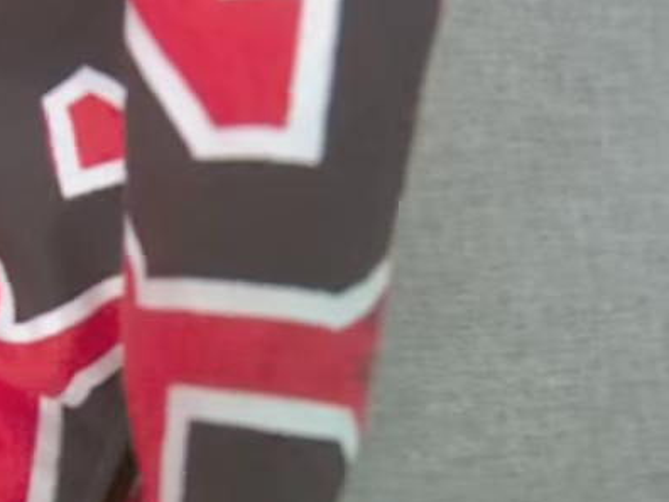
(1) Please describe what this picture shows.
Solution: The picture shows a close, slightly blurred view of dark fabric-like material with red shapes outlined in white, lying beside a plain grey woven-looking surface.
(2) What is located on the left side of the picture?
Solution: Patterned material, apparently fabric
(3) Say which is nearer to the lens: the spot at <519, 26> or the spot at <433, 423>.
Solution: The spot at <433, 423> is closer to the camera.
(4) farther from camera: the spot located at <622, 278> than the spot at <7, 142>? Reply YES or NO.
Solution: YES.
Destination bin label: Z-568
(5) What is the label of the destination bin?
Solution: Z-568
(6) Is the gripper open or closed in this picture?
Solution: No gripper is visible
